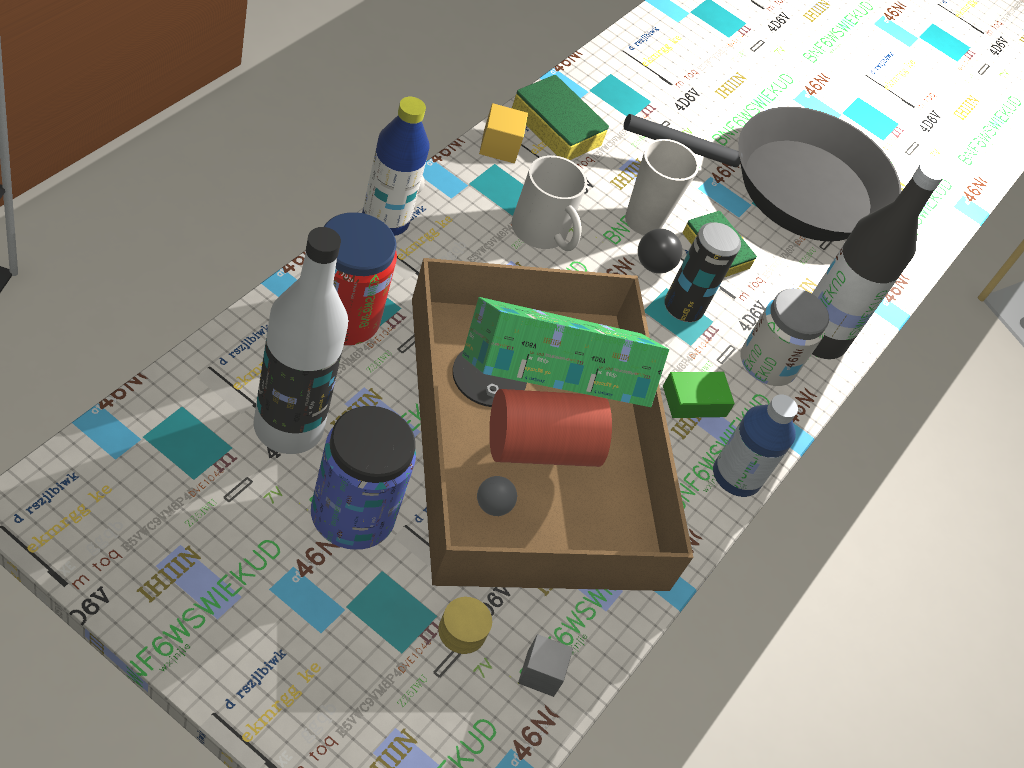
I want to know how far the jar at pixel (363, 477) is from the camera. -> Relative to the camera, the jar at pixel (363, 477) sits at a depth of 1.28 meters.
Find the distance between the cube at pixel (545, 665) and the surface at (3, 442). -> Going straight from the cube at pixel (545, 665) to the surface at (3, 442) covers 1.20 meters.
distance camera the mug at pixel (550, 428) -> Along the camera's viewing axis, the mug at pixel (550, 428) is 1.42 meters out.
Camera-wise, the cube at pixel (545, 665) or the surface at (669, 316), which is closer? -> Of the cube at pixel (545, 665) and the surface at (669, 316), the one in front from the camera's view is the cube at pixel (545, 665).
